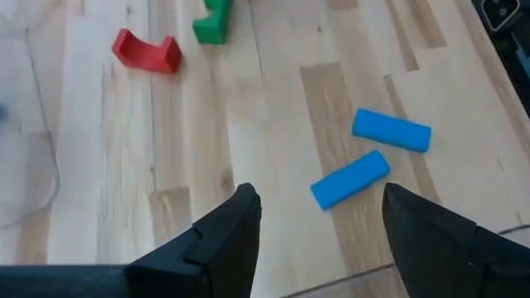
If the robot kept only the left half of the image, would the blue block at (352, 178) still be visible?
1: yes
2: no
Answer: 2
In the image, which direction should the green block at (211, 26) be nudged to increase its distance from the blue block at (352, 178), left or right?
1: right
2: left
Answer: 2
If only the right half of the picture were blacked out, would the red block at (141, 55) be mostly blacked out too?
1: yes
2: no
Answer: 2
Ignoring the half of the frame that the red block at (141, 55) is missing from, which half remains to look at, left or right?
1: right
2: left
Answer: 2
